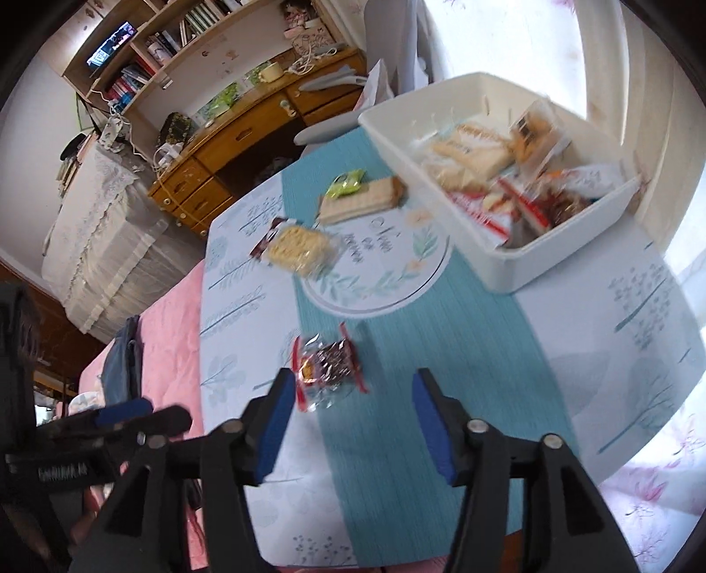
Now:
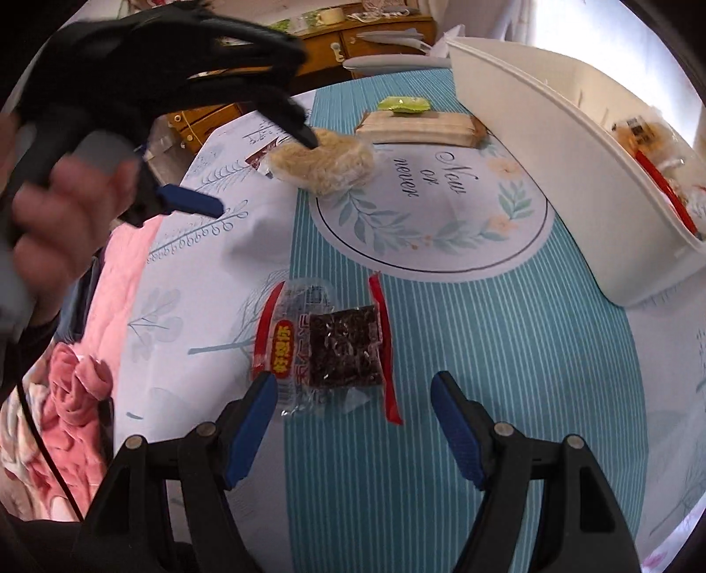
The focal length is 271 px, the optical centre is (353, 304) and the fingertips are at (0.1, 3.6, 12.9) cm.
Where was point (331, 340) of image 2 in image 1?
[328, 361]
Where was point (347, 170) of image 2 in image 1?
[317, 257]
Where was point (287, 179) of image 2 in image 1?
[282, 269]
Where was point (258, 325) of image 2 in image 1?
[292, 362]
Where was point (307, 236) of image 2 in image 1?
[305, 305]
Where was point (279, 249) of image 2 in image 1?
[291, 316]
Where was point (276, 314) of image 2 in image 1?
[300, 354]
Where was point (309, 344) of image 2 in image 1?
[319, 365]
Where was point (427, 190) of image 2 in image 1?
[368, 254]
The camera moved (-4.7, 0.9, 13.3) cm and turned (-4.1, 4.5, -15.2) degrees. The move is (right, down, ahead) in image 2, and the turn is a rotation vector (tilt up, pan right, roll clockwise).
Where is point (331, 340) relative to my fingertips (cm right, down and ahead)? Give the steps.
Same point in image 1: (328, 361)
Lens distortion: small
Without the rotation = (328, 361) rotated by (4.1, -4.5, 15.2) degrees = (295, 330)
Disparity in x = 295 − 331 = -36 px
Pixels from centre = 295 − 353 = -58 px
Depth = (focal length × move right − pixels from centre × move ahead) / disparity = (271 × (-4.7) − (-58) × 13.3) / (-36) = (-1273.7 − (-771.4)) / (-36) = -502.3 / (-36) = 14.0 cm
Right of the camera = (x − centre x) × depth / focal length = (331 − 353) × 14.0 / 271 = -1.1 cm
Down from the camera = (y − centre y) × depth / focal length = (340 − 304) × 14.0 / 271 = 1.9 cm
From the fingertips = (right, down, depth) − fingertips = (-1.1, 1.9, 14.0) − (0.1, 3.6, 12.9) = (-1.2, -1.7, 1.1) cm
Between the fingers? maybe
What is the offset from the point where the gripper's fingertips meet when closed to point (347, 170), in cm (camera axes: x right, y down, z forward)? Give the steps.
Same point in image 1: (317, 257)
Lens distortion: too large to triangulate
Estimated depth ≈ 19.2 cm
Right of the camera ≈ -0.5 cm
Down from the camera ≈ -10.4 cm
From the fingertips = (right, down, depth) − fingertips = (-0.5, -10.4, 19.2) − (0.1, 3.6, 12.9) = (-0.6, -14.0, 6.3) cm
Between the fingers? no
